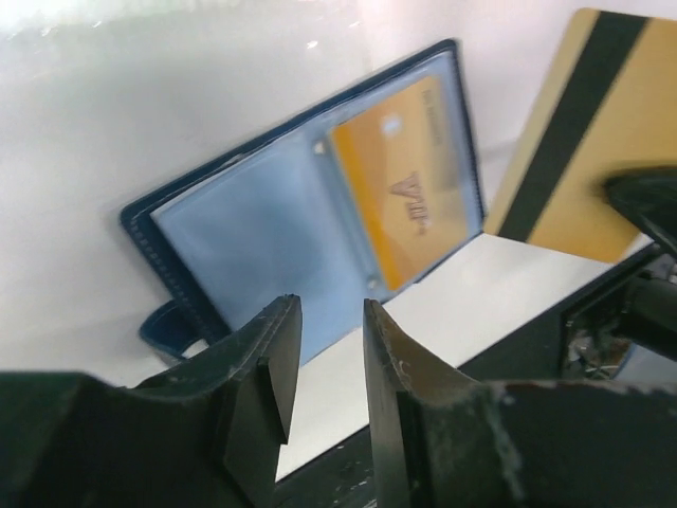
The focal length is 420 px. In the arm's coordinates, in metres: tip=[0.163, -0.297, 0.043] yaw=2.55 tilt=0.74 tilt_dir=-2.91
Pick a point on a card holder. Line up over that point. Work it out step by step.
Card holder: pixel (264, 222)
Where the gripper would land: (296, 275)
Offset right in the image: about -0.013 m
Offset up in the image: about 0.024 m
Image right, in the arm's axes = (cos(yaw), sin(yaw)) = (cos(2.55), sin(2.55)) = (-0.830, 0.558)
Image up, in the arm's axes = (-sin(yaw), cos(yaw)) = (-0.558, -0.830)
Move = offset right * image right + offset up * image up = -0.013 * (-0.830, 0.558) + 0.024 * (-0.558, -0.830) = (-0.003, -0.027) m
New position = tip + move = (0.163, -0.297) + (-0.003, -0.027) = (0.160, -0.324) m
Length of the move = sqrt((-0.003)^2 + (-0.027)^2) = 0.027 m
Lined up to begin with (within 0.02 m)? 0.027 >= 0.02, so no
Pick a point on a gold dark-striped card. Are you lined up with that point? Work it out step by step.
Gold dark-striped card: pixel (603, 119)
Where the gripper would land: (296, 275)
Offset right in the image: about 0.071 m
Offset up in the image: about 0.063 m
Image right, in the arm's axes = (cos(yaw), sin(yaw)) = (cos(2.55), sin(2.55)) = (-0.830, 0.558)
Image up, in the arm's axes = (-sin(yaw), cos(yaw)) = (-0.558, -0.830)
Move = offset right * image right + offset up * image up = 0.071 * (-0.830, 0.558) + 0.063 * (-0.558, -0.830) = (-0.094, -0.013) m
New position = tip + move = (0.163, -0.297) + (-0.094, -0.013) = (0.069, -0.310) m
Length of the move = sqrt((-0.094)^2 + (-0.013)^2) = 0.095 m
Lined up (within 0.02 m)? 0.095 >= 0.02, so no
